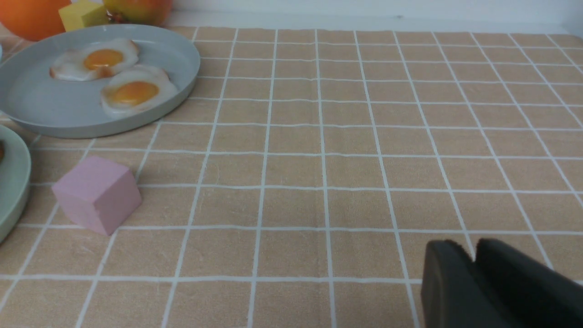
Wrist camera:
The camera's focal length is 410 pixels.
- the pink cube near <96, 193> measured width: 2 in
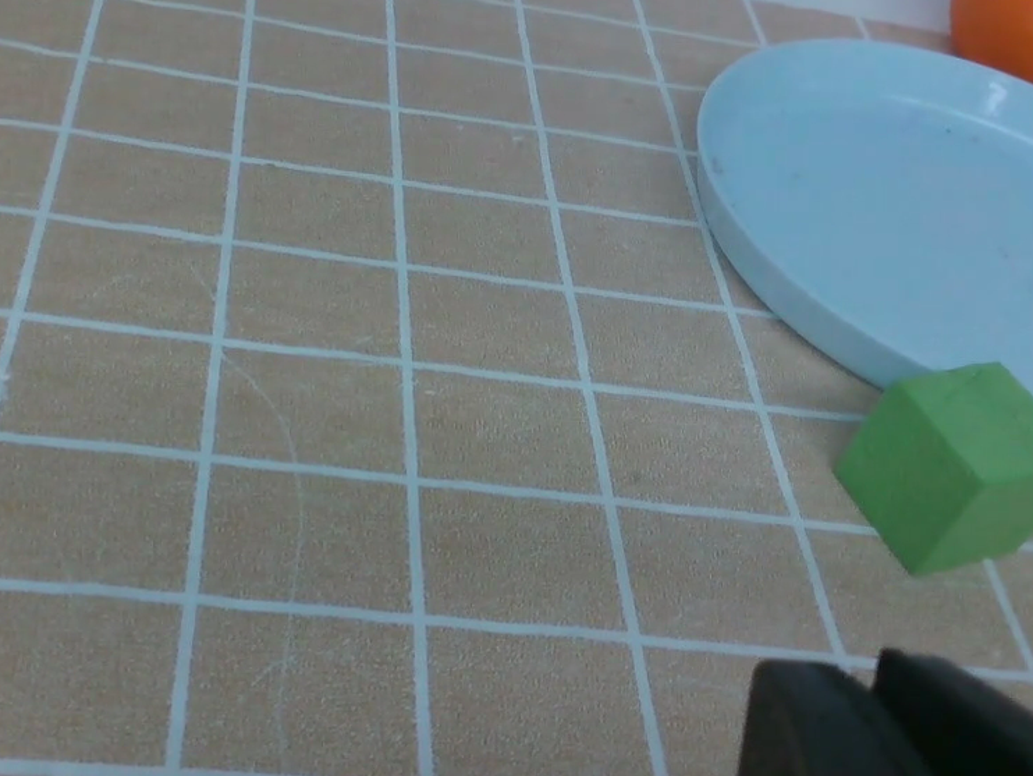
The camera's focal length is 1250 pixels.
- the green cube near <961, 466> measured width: 2 in
